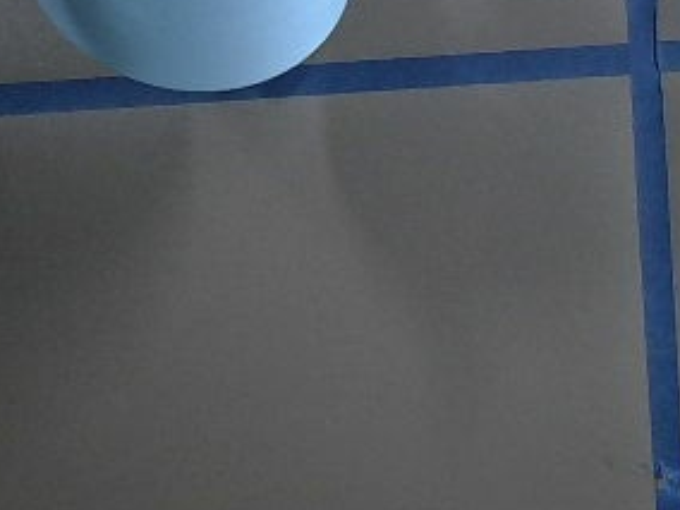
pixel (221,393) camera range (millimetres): 352
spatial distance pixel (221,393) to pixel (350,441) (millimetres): 43
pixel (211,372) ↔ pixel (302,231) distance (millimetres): 52
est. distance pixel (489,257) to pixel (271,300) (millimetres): 69
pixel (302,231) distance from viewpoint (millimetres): 348
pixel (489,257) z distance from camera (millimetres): 343
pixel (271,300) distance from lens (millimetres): 350
